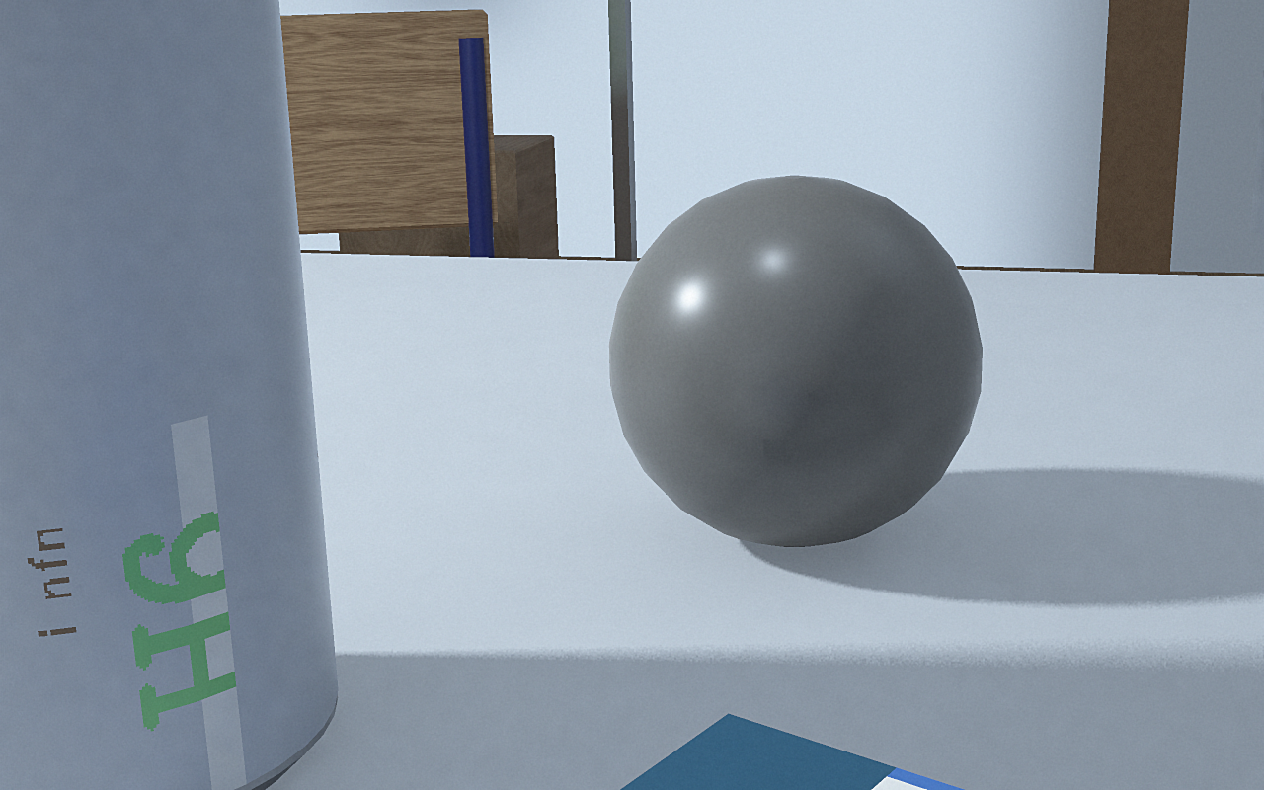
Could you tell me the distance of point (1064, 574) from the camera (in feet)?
0.753

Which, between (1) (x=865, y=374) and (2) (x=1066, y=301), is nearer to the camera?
(1) (x=865, y=374)

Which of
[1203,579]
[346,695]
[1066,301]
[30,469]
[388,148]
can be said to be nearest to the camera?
[30,469]

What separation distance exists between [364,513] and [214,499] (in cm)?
10.4

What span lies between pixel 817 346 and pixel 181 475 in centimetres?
9.1

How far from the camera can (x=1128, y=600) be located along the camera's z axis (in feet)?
0.721

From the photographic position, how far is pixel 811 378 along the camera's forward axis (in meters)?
0.211

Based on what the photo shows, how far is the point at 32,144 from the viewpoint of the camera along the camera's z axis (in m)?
0.141

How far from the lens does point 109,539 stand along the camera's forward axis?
0.500 feet

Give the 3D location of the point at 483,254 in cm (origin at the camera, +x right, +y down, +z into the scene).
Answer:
(-17.2, -16.3, 180.6)

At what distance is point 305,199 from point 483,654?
1627 mm

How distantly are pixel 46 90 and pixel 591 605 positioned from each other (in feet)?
0.364

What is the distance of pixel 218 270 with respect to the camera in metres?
0.155

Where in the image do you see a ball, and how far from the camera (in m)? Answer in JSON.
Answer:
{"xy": [795, 360], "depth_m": 0.211}

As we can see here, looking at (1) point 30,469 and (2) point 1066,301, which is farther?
(2) point 1066,301

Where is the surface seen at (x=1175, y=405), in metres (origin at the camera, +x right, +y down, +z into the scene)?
(0.108, 0.002, 0.310)

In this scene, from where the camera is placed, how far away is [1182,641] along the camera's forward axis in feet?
0.679

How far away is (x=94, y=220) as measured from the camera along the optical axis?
5.70 inches
